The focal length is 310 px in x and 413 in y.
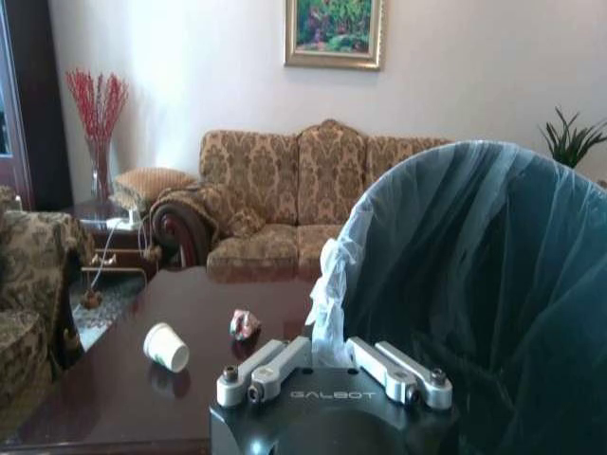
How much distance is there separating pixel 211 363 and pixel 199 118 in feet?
6.783

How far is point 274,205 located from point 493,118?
2006mm

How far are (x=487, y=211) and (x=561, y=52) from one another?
335.6 centimetres

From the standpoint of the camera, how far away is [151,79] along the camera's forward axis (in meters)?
2.470

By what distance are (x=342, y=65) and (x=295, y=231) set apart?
1134 mm

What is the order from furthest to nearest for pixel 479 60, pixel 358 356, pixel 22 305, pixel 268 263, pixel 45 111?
pixel 479 60
pixel 45 111
pixel 268 263
pixel 22 305
pixel 358 356

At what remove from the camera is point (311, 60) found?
250.3 cm

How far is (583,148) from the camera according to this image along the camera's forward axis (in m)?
2.430

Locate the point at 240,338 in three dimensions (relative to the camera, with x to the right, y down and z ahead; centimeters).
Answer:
(-19.1, 23.7, 89.1)

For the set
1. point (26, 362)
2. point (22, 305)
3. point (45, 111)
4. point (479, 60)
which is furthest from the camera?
point (479, 60)

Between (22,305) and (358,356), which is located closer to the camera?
(358,356)

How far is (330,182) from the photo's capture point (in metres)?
2.366

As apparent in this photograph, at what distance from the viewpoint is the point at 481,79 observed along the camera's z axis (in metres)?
2.625

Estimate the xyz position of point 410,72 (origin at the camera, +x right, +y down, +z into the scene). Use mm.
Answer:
(874, -991, 2583)

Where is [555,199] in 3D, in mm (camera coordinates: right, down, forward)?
(176, -16, 215)

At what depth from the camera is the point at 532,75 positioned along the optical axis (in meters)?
2.646

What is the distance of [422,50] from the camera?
100.80 inches

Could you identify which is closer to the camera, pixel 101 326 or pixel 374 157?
pixel 101 326

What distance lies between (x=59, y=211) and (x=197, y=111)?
3.861ft

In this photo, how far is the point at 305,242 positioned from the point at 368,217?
1778 millimetres

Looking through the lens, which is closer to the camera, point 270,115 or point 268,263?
point 268,263

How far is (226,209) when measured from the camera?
1.964 m

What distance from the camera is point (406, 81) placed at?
2.592 metres
